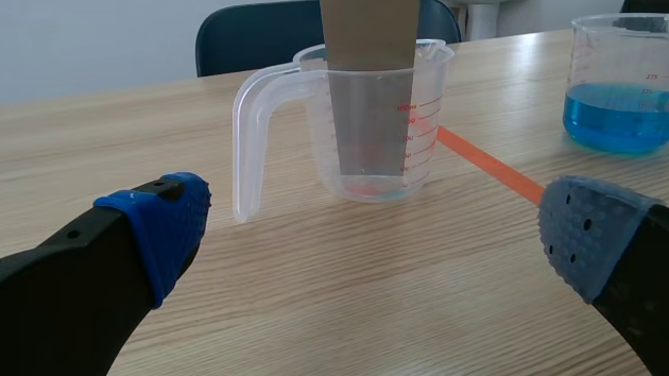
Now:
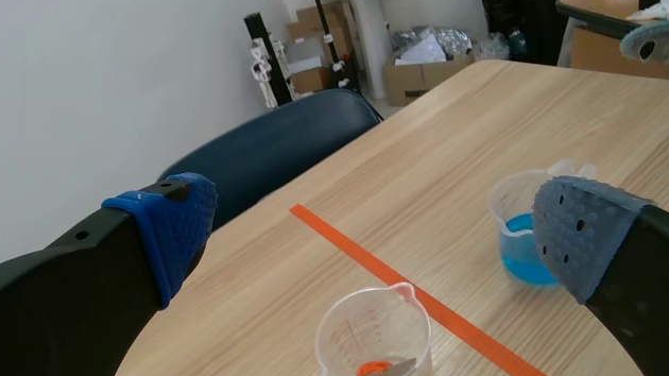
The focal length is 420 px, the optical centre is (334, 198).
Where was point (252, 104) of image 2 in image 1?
hidden
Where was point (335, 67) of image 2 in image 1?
hidden
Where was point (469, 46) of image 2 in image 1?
hidden
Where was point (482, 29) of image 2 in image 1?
hidden
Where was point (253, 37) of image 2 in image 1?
hidden
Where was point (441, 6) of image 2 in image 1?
hidden
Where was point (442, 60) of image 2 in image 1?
hidden
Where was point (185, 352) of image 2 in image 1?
[165, 124]
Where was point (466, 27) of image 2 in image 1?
hidden
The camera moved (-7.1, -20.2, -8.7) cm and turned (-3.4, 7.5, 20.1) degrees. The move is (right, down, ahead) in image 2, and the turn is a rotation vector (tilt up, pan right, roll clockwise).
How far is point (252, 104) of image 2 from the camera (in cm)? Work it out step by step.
In image 1: hidden, so can't triangulate
Estimated depth ≈ 196.5 cm
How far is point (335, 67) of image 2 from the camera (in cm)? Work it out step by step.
In image 1: hidden, so can't triangulate
Estimated depth ≈ 217.7 cm
